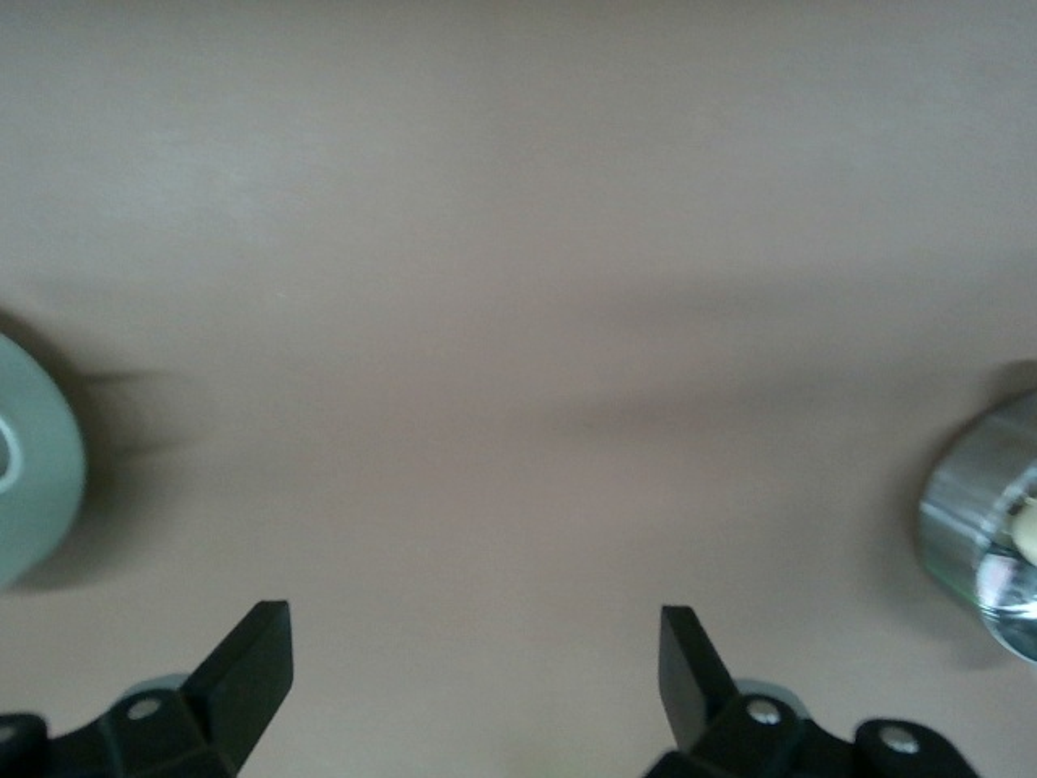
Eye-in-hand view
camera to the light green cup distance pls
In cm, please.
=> 47.6
